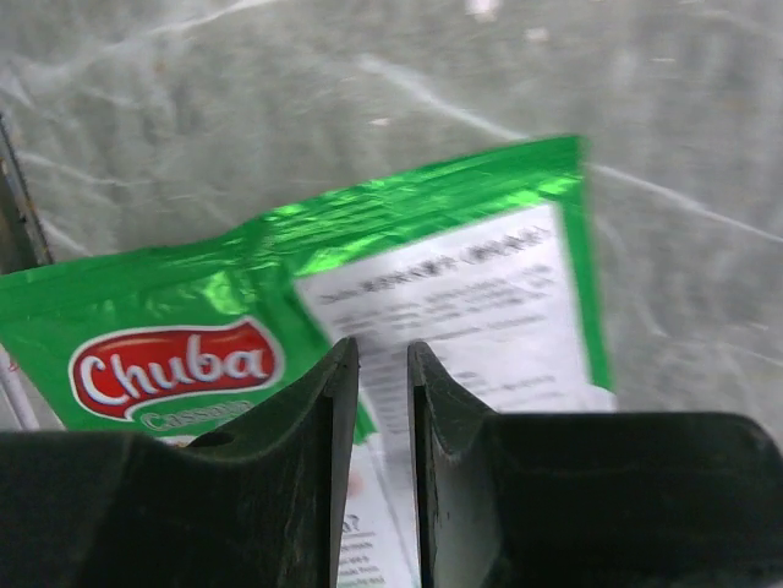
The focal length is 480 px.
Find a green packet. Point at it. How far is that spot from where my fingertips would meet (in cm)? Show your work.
Where the fingertips would meet: at (390, 345), depth ≈ 14.9 cm
Green packet: at (463, 254), depth ≈ 13.7 cm
Forward = object depth - fingertip depth = 13.7 - 14.9 = -1.2 cm
Right of the fingertips ≈ 2.1 cm
Down from the fingertips ≈ -2.7 cm
Distance = √(forward² + right² + down²) = √((-1.2)² + 2.1² + (-2.7)²) = 3.6 cm
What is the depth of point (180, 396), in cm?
16.1
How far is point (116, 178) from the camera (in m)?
0.140
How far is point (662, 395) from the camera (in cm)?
15.8
